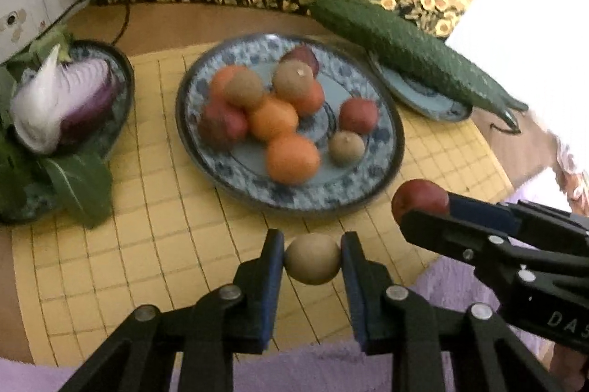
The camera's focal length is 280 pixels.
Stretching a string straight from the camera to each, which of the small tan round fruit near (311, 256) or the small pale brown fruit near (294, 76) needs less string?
the small tan round fruit
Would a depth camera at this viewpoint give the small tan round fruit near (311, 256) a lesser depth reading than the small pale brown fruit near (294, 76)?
yes
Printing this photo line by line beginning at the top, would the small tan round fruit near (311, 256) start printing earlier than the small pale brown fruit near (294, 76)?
no
